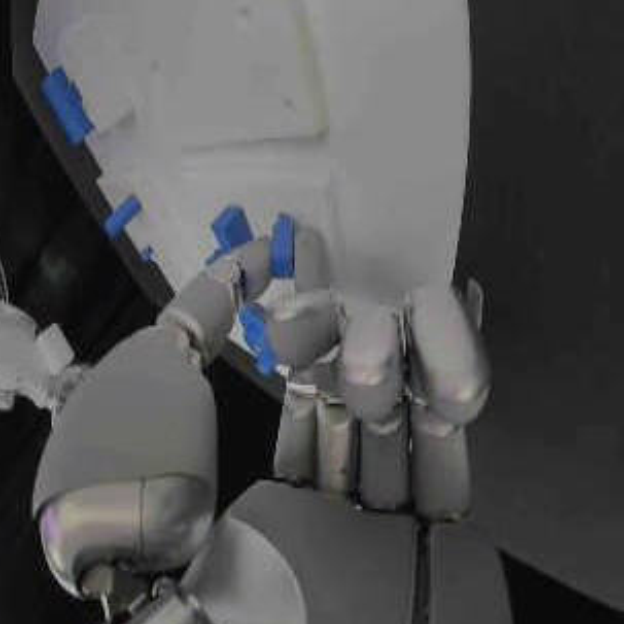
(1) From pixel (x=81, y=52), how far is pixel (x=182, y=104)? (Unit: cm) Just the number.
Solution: 11.1
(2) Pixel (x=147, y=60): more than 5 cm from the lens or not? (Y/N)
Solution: Y.
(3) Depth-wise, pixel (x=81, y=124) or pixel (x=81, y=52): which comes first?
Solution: pixel (x=81, y=52)
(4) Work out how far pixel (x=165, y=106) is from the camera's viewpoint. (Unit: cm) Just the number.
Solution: 13.0
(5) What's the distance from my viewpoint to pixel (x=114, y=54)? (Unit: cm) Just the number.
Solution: 12.0
